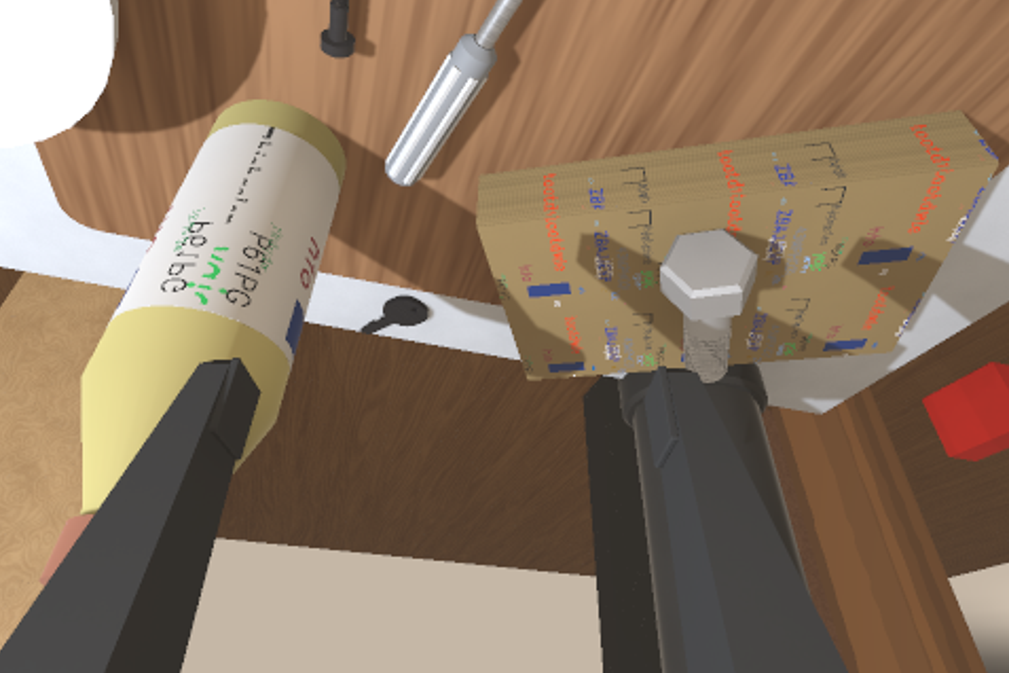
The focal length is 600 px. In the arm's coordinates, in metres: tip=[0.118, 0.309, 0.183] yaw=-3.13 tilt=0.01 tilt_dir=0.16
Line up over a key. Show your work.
Key: pixel (398, 314)
Going straight down, the gripper lands at: (476, 75)
Error right in the picture ≈ -0.046 m
Error up in the picture ≈ -0.160 m
Picture right, in the arm's axes = (cos(yaw), sin(yaw)) = (cos(-3.13), sin(-3.13)) = (-1.000, -0.012)
Picture up, in the arm's axes = (-sin(yaw), cos(yaw)) = (0.012, -1.000)
Move = error right × picture right + error up × picture up = -0.046 × (-1.000, -0.012) + (-0.160) × (0.012, -1.000) = (0.044, 0.161) m
Goal = tip + move = (0.118, 0.309) + (0.044, 0.161) = (0.162, 0.470) m
Length of the move = √(0.044² + 0.161²) = 0.167 m
Already lined up (within 0.02 m)? 0.167 ≥ 0.02, so no
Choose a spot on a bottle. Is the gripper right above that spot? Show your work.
Bottle: pixel (212, 288)
Going straight down, the gripper lands at: (476, 75)
Error right in the picture ≈ -0.073 m
Error up in the picture ≈ -0.024 m
Picture right, in the arm's axes = (cos(yaw), sin(yaw)) = (cos(-3.13), sin(-3.13)) = (-1.000, -0.012)
Picture up, in the arm's axes = (-sin(yaw), cos(yaw)) = (0.012, -1.000)
Move = error right × picture right + error up × picture up = -0.073 × (-1.000, -0.012) + (-0.024) × (0.012, -1.000) = (0.073, 0.025) m
Goal = tip + move = (0.118, 0.309) + (0.073, 0.025) = (0.191, 0.334) m
Length of the move = √(0.073² + 0.025²) = 0.077 m
Lined up (within 0.02 m)? 0.077 ≥ 0.02, so no
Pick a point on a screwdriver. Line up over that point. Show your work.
Screwdriver: pixel (477, 47)
Going straight down, the gripper lands at: (476, 75)
Error right in the picture ≈ 0.000 m
Error up in the picture ≈ 0.009 m
Picture right, in the arm's axes = (cos(yaw), sin(yaw)) = (cos(-3.13), sin(-3.13)) = (-1.000, -0.012)
Picture up, in the arm's axes = (-sin(yaw), cos(yaw)) = (0.012, -1.000)
Move = error right × picture right + error up × picture up = 0.000 × (-1.000, -0.012) + 0.009 × (0.012, -1.000) = (0.000, -0.009) m
Goal = tip + move = (0.118, 0.309) + (0.000, -0.009) = (0.118, 0.300) m
Length of the move = √(0.000² + (-0.009)²) = 0.009 m
Already lined up (within 0.02 m)? 0.009 < 0.02, so yes
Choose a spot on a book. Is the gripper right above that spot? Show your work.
Book: pixel (783, 195)
Going straight down, the gripper lands at: (476, 75)
Error right in the picture ≈ 0.114 m
Error up in the picture ≈ -0.037 m
Picture right, in the arm's axes = (cos(yaw), sin(yaw)) = (cos(-3.13), sin(-3.13)) = (-1.000, -0.012)
Picture up, in the arm's axes = (-sin(yaw), cos(yaw)) = (0.012, -1.000)
Move = error right × picture right + error up × picture up = 0.114 × (-1.000, -0.012) + (-0.037) × (0.012, -1.000) = (-0.114, 0.036) m
Goal = tip + move = (0.118, 0.309) + (-0.114, 0.036) = (0.004, 0.345) m
Length of the move = √((-0.114)² + 0.036²) = 0.120 m
Lined up (within 0.02 m)? 0.120 ≥ 0.02, so no
